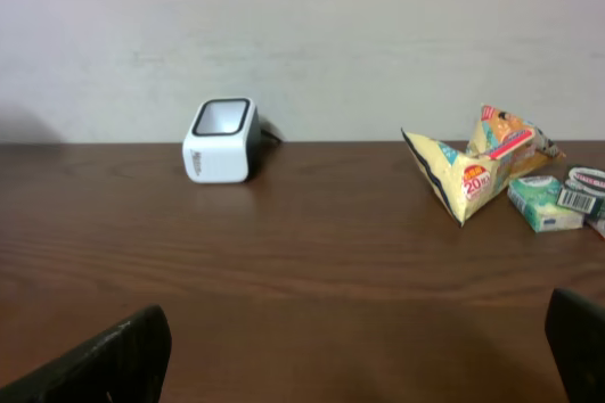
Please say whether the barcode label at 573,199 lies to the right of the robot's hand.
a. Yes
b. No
a. Yes

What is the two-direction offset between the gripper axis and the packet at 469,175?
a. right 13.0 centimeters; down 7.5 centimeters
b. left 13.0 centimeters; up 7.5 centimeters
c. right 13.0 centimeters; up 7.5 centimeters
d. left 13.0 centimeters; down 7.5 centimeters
a. right 13.0 centimeters; down 7.5 centimeters

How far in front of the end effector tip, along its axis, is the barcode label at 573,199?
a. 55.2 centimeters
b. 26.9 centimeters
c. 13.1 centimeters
b. 26.9 centimeters

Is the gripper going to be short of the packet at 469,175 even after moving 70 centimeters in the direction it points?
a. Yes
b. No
b. No

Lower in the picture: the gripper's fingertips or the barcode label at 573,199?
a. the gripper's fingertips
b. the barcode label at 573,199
a. the gripper's fingertips

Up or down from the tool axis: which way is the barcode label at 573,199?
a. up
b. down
b. down

